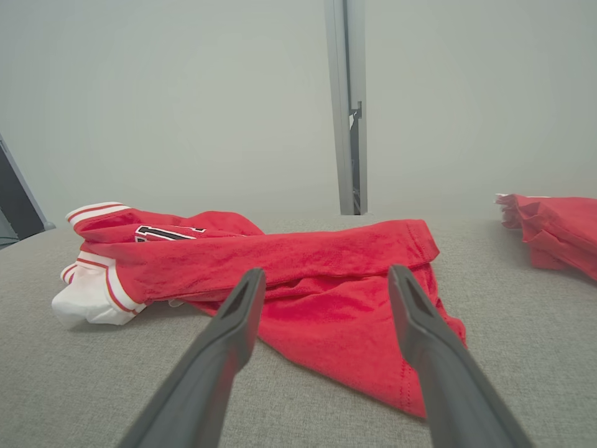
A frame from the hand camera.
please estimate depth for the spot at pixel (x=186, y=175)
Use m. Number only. 0.847
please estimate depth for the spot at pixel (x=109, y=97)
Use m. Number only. 0.800
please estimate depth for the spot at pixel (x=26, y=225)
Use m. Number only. 1.662
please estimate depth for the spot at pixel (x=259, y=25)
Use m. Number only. 0.655
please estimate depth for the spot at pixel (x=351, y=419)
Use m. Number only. 0.177
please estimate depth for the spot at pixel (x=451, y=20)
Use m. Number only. 0.569
